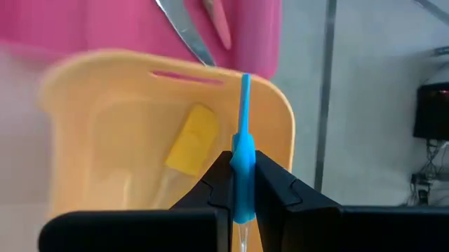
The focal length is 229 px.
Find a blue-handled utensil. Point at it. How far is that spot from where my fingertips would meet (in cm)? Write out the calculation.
Where the fingertips would meet: at (245, 162), depth ≈ 10.9 cm
Blue-handled utensil: at (244, 151), depth ≈ 9.0 cm
Ahead = object depth − fingertip depth = 9.0 − 10.9 = -1.9 cm
Right of the fingertips ≈ -0.2 cm
Down from the fingertips ≈ -0.8 cm
Total distance = √(ahead² + right² + down²) = √((-1.9)² + (-0.2)² + (-0.8)²) = 2.1 cm
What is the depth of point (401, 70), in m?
1.920
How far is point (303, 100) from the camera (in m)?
1.460
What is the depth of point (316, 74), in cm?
149.7
